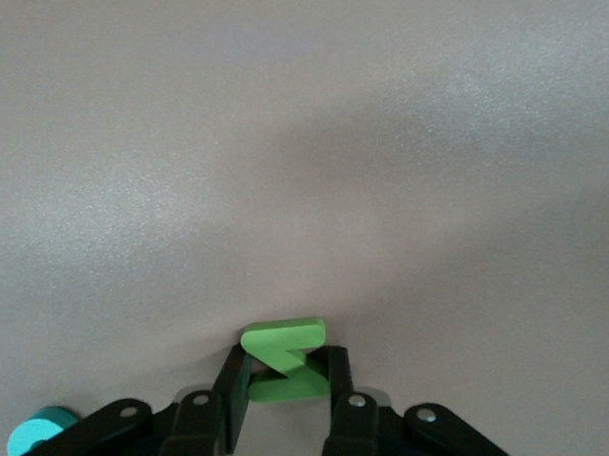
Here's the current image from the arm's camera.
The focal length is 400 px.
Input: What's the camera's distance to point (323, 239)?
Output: About 0.151 m.
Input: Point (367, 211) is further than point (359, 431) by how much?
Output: Around 0.047 m deeper.
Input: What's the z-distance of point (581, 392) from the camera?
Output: Roughly 0.158 m.
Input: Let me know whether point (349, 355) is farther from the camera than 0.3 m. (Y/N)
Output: N
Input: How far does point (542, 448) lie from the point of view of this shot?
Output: About 0.161 m from the camera.
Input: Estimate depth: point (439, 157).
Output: Close to 0.148 m.
